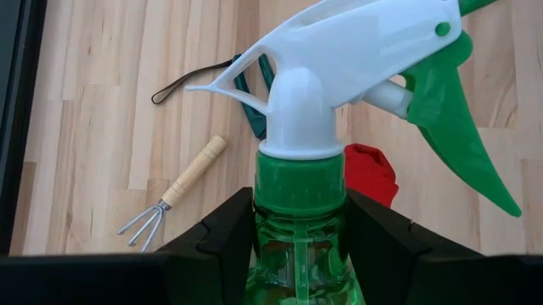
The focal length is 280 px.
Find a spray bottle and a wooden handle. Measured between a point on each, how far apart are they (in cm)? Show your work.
Spray bottle: at (351, 42), depth ≈ 7.4 cm
Wooden handle: at (214, 148), depth ≈ 30.2 cm
Gap in the image plane ≈ 8.9 cm
Depth gap = 30.2 - 7.4 = 22.8 cm
Total distance = √(gap in the image plane² + depth gap²) = √(8.9² + 22.8²) = 24.5 cm
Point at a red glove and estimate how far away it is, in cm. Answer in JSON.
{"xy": [370, 176], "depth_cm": 25.1}
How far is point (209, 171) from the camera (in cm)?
31.4
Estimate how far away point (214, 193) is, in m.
0.31
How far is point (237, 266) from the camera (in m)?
0.08
